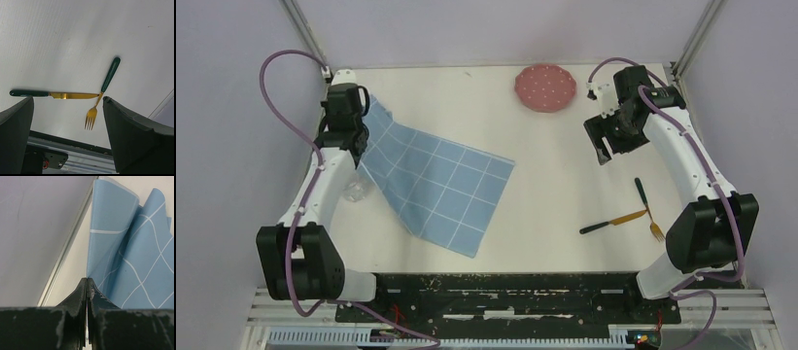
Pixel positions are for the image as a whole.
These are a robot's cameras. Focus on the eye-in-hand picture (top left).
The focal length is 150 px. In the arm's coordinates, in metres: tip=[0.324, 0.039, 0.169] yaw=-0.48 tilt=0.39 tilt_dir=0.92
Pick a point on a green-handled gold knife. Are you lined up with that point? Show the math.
Green-handled gold knife: pixel (54, 94)
Going straight down, the gripper lands at: (62, 49)
Offset right in the picture ≈ -0.019 m
Offset up in the picture ≈ -0.101 m
Picture right, in the arm's axes = (cos(yaw), sin(yaw)) = (cos(-0.48), sin(-0.48)) = (0.887, -0.462)
Picture up, in the arm's axes = (-sin(yaw), cos(yaw)) = (0.462, 0.887)
Move = offset right * picture right + offset up * picture up = -0.019 * (0.887, -0.462) + (-0.101) * (0.462, 0.887) = (-0.064, -0.081) m
Goal = tip + move = (0.324, 0.039) + (-0.064, -0.081) = (0.260, -0.042) m
Distance to move = sqrt((-0.064)^2 + (-0.081)^2) = 0.103 m
Lined up (within 0.02 m)? 0.103 >= 0.02, so no
